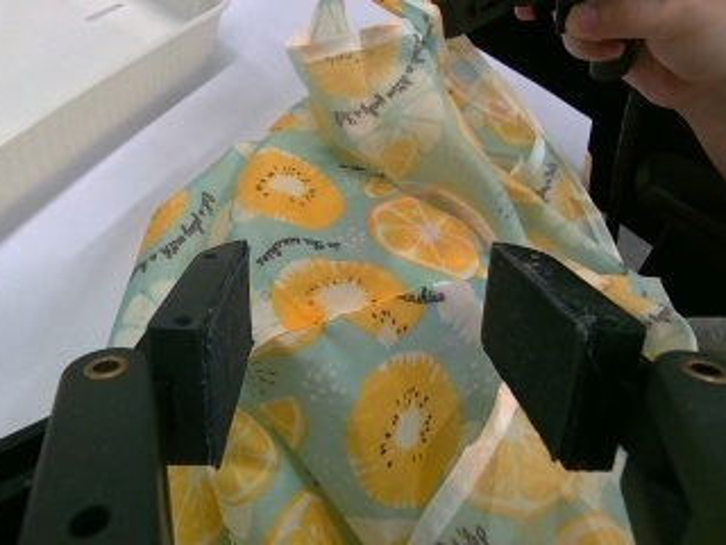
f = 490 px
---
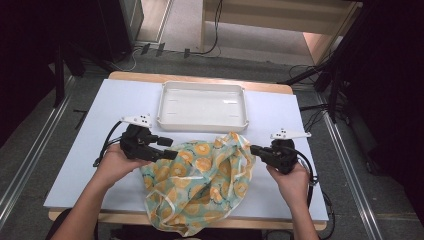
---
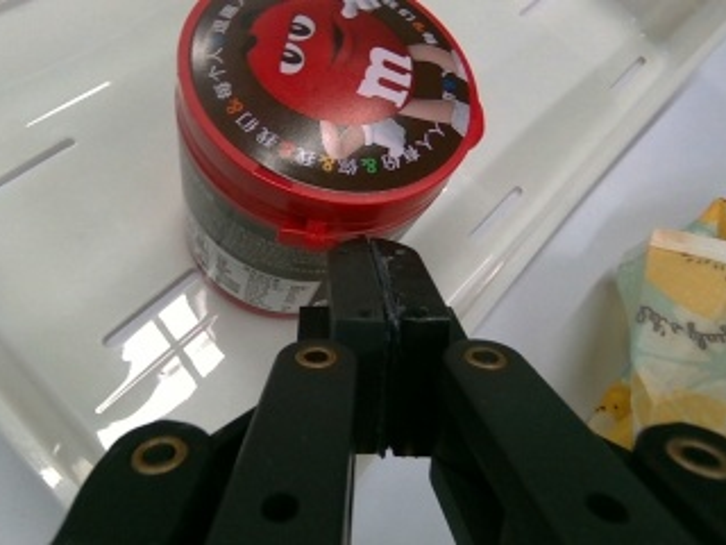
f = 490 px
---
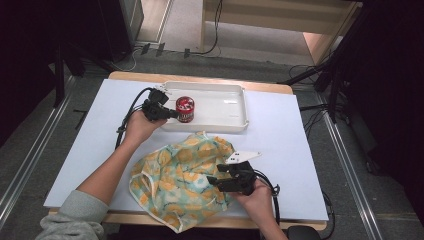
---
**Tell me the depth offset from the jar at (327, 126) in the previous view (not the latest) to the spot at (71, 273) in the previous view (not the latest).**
4.3 cm.

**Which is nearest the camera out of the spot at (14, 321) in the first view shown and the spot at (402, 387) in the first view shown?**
The spot at (402, 387) in the first view shown.

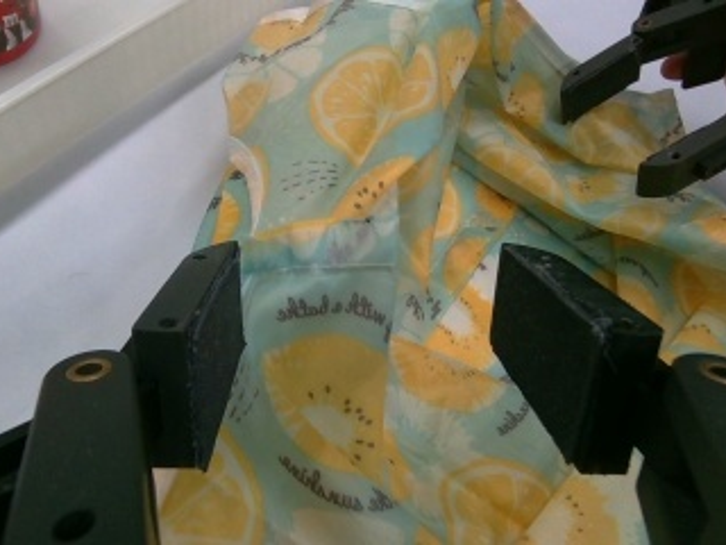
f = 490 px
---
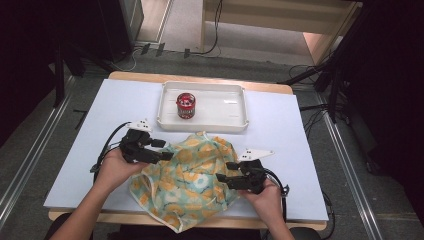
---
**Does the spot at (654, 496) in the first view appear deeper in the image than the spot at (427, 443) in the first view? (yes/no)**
No.

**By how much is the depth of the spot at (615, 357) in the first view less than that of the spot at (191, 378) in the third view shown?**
7.1 cm.

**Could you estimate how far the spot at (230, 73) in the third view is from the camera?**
10.0 cm.

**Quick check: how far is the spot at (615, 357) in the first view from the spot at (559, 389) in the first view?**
1.0 cm.

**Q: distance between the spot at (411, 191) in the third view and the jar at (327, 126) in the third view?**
2.2 cm.

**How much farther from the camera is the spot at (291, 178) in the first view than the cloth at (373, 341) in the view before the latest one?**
5.9 cm.

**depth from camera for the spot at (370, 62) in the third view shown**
10.1 cm.

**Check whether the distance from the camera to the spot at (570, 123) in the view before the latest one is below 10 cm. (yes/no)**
No.

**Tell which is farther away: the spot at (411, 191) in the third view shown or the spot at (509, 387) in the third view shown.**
The spot at (411, 191) in the third view shown.

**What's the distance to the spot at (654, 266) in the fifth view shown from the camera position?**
22.9 cm.

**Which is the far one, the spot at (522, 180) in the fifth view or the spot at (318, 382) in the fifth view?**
The spot at (522, 180) in the fifth view.

